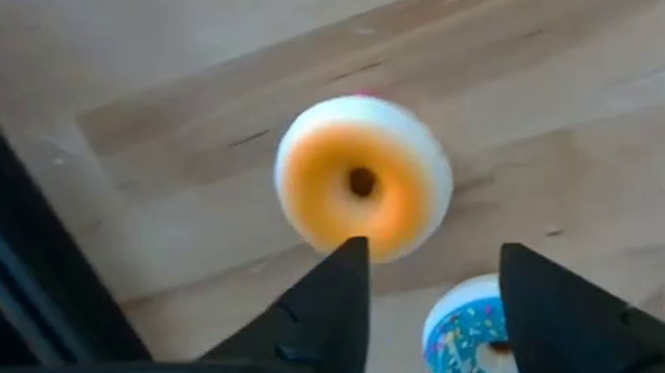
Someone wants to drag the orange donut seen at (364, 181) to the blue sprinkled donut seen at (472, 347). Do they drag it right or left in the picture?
Right
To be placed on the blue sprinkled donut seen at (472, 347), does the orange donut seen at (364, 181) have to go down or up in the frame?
Down
